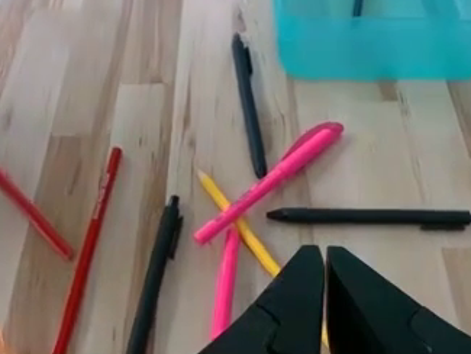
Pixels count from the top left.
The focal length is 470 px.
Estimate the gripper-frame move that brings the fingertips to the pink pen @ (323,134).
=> Right by 0.6 inches, down by 0.9 inches, forward by 9.3 inches.
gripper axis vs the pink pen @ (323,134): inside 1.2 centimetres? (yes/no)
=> No.
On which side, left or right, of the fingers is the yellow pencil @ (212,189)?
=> Left.
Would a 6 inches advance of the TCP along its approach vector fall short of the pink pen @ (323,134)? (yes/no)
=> Yes.
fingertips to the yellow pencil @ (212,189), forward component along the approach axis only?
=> 8.0 inches.
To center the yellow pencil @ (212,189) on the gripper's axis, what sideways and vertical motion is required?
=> Left by 2.4 inches, down by 2.1 inches.
